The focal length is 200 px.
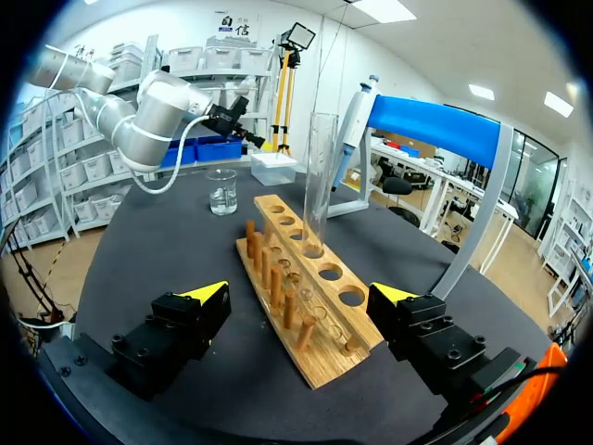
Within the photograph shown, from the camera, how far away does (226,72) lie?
1251 mm

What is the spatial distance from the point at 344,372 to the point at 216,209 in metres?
0.363

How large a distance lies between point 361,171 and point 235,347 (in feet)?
1.371

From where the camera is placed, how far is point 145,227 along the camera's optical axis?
12.37 inches

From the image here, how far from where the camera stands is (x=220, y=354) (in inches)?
5.98

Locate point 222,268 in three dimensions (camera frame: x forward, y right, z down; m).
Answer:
(0.263, -0.114, 0.076)

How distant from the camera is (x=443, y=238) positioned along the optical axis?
1.841 m

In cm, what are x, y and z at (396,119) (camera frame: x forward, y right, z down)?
(25.8, 15.3, -15.6)

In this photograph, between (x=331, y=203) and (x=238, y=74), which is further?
(x=238, y=74)

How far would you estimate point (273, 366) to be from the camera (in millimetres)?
151

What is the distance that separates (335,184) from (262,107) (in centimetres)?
200.7

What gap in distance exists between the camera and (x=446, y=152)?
430.5 cm

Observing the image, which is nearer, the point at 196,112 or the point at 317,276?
the point at 317,276

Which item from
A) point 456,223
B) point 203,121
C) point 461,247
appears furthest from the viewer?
point 456,223

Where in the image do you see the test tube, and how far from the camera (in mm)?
(320,177), 154 mm

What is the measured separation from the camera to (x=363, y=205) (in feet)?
1.527

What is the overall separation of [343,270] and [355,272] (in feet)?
0.428

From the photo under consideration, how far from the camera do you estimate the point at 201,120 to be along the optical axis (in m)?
0.362

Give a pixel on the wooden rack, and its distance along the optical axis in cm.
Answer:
(279, 279), 18.1 cm
